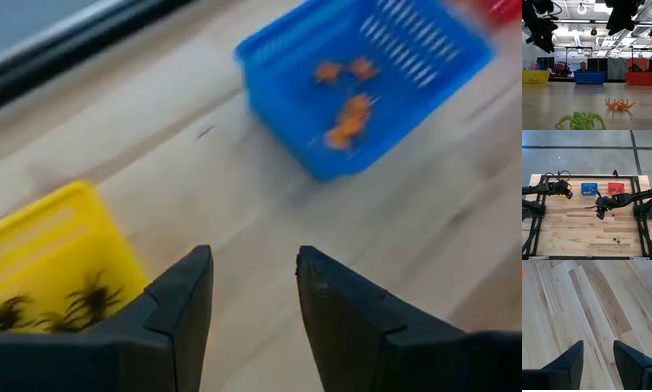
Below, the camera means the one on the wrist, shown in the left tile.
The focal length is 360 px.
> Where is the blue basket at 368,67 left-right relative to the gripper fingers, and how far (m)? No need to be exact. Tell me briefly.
0.11 m right, roughly.
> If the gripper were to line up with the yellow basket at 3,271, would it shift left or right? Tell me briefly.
Left for the yellow basket at 3,271.
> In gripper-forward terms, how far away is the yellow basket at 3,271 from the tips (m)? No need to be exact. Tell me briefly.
0.09 m ahead.
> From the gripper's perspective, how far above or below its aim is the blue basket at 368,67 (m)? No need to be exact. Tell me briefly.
Just 0.06 m up.
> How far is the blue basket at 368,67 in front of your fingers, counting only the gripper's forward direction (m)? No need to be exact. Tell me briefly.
Around 0.22 m to go.
